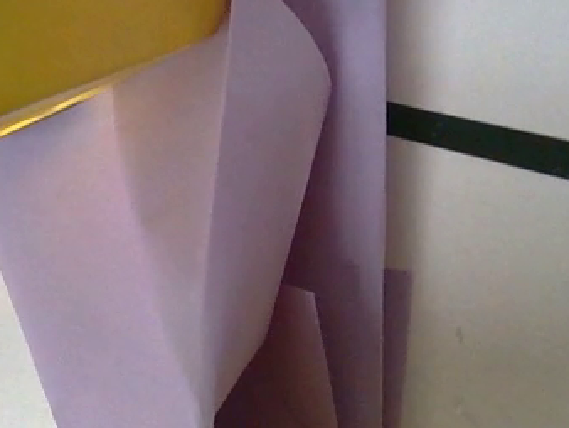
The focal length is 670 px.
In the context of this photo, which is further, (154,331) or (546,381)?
(154,331)

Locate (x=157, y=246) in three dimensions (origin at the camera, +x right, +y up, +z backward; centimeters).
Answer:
(-2.1, -0.5, -10.7)

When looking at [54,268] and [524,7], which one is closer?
[524,7]

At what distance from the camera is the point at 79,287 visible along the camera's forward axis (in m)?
0.12

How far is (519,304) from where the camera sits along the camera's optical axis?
0.08 m

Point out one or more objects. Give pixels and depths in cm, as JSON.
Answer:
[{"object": "sheet", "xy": [209, 213], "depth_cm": 9.8}]

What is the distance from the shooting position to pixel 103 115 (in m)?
0.12

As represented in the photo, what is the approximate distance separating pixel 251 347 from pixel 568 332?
0.04m

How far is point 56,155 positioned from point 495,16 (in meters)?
0.08

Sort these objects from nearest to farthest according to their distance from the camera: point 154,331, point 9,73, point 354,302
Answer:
1. point 9,73
2. point 354,302
3. point 154,331

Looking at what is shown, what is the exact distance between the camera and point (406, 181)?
0.09 m

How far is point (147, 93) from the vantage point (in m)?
0.11

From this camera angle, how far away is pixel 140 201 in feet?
0.36

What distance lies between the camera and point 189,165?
0.335 feet

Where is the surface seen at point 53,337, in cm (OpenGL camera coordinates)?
(-4.5, -2.4, -12.4)

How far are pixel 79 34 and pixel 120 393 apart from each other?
0.07m

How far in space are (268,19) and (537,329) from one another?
50 mm

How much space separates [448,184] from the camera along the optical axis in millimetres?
82
